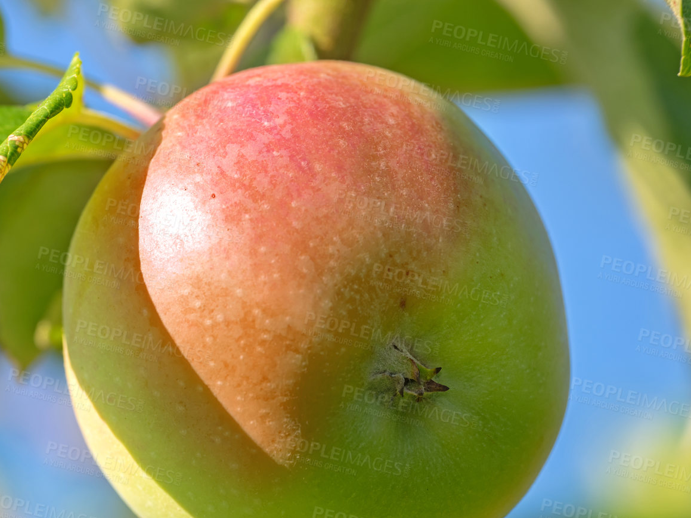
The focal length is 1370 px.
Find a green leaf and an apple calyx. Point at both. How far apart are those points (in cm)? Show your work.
Green leaf: at (34, 245), depth ≈ 24.0 cm
Apple calyx: at (411, 375), depth ≈ 18.1 cm
Gap across the image ≈ 6.8 cm
Depth gap = 24.0 − 18.1 = 5.9 cm
Distance = √(gap across the image² + depth gap²) = √(6.8² + 5.9²) = 9.0 cm
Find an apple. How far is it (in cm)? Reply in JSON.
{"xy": [315, 325], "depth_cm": 17.4}
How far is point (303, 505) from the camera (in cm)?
18.2
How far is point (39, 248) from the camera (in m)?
0.241
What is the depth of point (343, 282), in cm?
17.4
